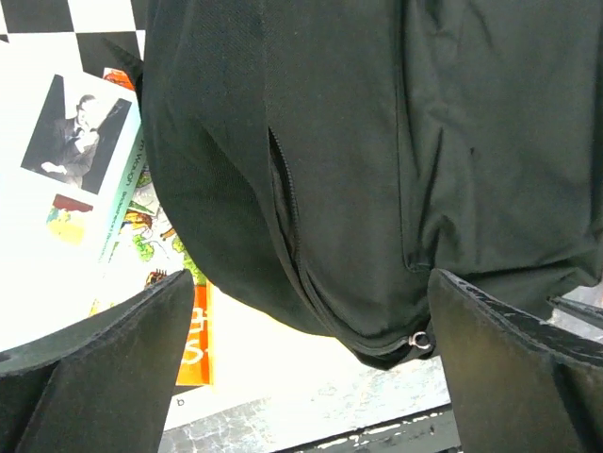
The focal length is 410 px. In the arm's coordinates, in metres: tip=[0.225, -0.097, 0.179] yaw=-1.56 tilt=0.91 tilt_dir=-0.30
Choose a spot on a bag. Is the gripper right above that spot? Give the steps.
Bag: pixel (437, 142)
Going straight down, the gripper lands at: (256, 257)
Gap right in the picture ≈ 0.155 m
Gap up in the picture ≈ 0.081 m
Picture right, in the arm's axes = (cos(yaw), sin(yaw)) = (cos(-1.56), sin(-1.56)) = (0.011, -1.000)
Picture up, in the arm's axes = (-sin(yaw), cos(yaw)) = (1.000, 0.011)
Move = gap right * picture right + gap up * picture up = 0.155 * (0.011, -1.000) + 0.081 * (1.000, 0.011) = (0.083, -0.154) m
Target = tip + move = (0.225, -0.097) + (0.083, -0.154) = (0.308, -0.251) m
Length of the move = sqrt(0.083^2 + (-0.154)^2) = 0.175 m
Lined up (within 0.02 m)? 0.175 >= 0.02, so no
